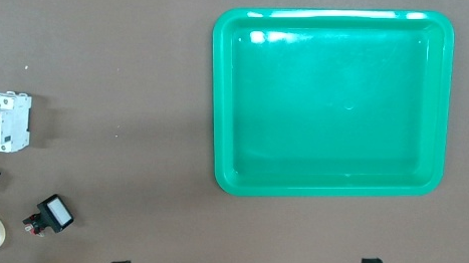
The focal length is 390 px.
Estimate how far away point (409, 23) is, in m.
0.542
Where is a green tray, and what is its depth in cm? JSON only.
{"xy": [331, 97], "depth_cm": 57.0}
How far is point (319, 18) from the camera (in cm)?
53.3
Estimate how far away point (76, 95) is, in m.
0.561
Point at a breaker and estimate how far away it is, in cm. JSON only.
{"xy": [1, 122], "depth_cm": 50.2}
